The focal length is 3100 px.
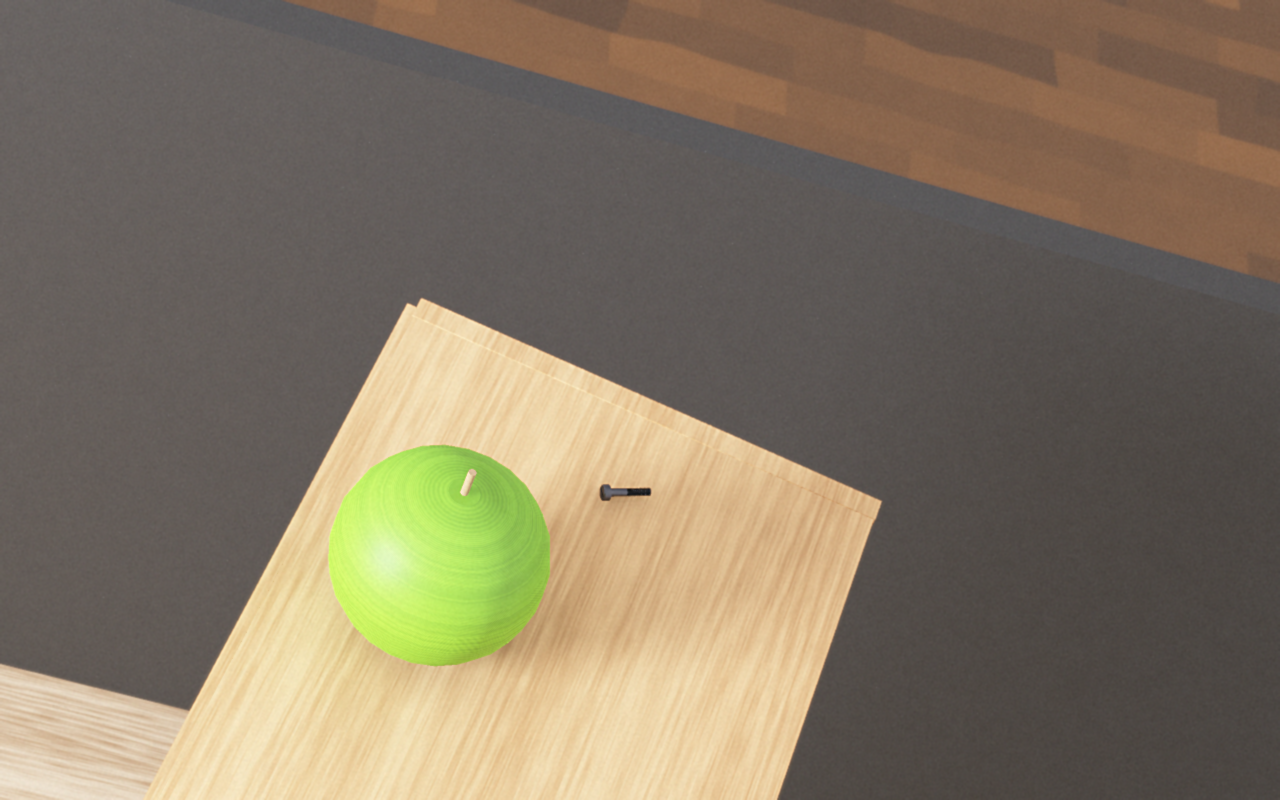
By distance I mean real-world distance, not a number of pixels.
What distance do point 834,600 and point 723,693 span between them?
0.203 ft

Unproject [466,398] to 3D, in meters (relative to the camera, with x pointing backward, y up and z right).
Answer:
(-1.064, 0.001, -0.060)

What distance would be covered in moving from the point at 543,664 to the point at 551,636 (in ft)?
0.039

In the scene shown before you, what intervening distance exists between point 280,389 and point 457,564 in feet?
1.773

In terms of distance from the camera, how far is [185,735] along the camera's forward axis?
944 millimetres

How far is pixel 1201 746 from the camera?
160.3 cm

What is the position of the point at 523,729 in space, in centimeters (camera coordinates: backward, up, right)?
(-98.1, -10.4, -3.7)

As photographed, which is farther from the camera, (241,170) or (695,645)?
(241,170)

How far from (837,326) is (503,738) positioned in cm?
46.6

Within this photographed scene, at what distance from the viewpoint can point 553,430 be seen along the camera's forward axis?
1.066 meters

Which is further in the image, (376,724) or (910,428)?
(910,428)

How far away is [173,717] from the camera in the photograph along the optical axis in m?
1.657

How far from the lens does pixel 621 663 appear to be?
1.009 meters

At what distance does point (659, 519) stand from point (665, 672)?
0.209 ft

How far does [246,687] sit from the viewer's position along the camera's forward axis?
3.154ft

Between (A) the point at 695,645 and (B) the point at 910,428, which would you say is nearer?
(A) the point at 695,645

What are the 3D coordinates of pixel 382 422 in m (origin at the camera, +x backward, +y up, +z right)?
(-1.046, -0.008, -0.087)

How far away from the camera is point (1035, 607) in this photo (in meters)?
1.533

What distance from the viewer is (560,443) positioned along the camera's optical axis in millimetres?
1063

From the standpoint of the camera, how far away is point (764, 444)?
57.63 inches

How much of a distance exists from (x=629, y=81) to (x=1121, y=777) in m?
1.667
